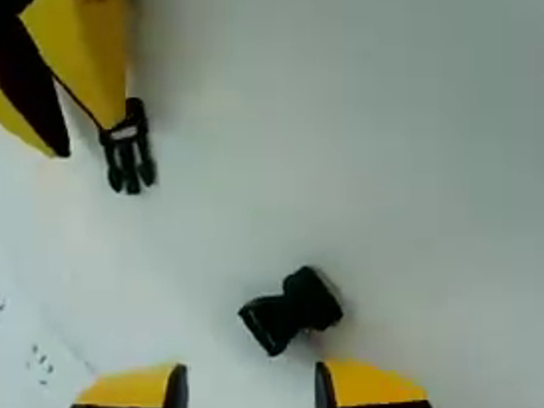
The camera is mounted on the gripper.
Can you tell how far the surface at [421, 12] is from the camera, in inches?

4.2 in.

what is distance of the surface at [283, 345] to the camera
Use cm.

13.0 cm.

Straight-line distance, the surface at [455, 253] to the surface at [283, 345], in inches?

2.4 in.

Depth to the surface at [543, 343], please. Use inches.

4.3 in.

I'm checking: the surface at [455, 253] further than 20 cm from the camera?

No.

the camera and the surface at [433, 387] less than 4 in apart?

No.

